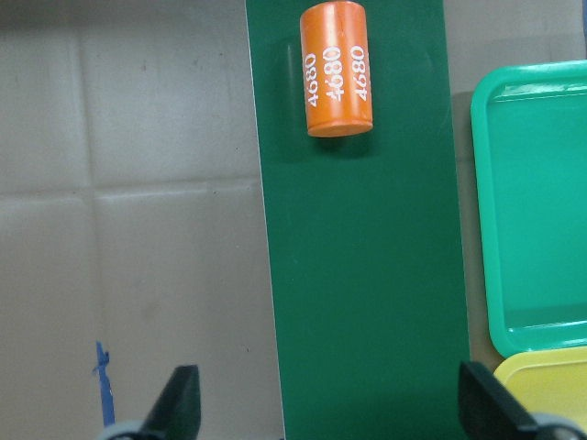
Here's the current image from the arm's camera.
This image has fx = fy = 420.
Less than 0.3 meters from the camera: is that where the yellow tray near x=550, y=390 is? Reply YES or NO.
NO
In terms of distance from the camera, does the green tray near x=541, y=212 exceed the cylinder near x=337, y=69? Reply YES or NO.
YES
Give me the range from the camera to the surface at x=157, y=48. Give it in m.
Around 0.378 meters.
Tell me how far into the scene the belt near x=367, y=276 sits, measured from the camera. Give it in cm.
Looks like 32.1 centimeters.
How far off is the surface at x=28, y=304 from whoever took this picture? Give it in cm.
Close to 37.8 centimeters.
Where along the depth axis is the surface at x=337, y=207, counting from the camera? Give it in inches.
I'd say 12.5 inches.
